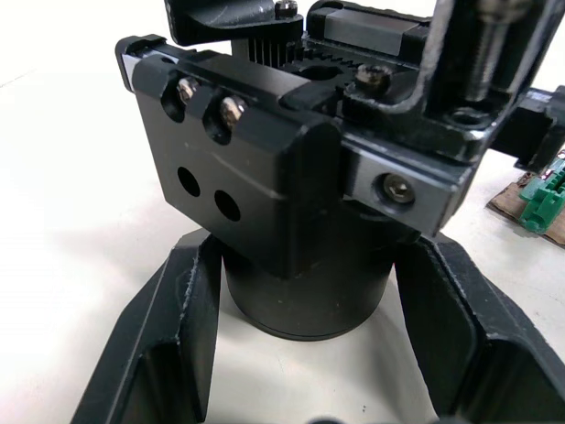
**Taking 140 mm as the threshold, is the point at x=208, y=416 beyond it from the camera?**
No.

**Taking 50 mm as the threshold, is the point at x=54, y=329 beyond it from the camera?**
Yes.

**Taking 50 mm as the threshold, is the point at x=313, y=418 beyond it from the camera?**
Yes.

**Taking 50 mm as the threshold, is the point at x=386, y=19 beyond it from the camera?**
Yes.

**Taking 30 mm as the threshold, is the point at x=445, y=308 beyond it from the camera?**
Yes.

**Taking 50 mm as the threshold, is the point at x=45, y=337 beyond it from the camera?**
Yes.

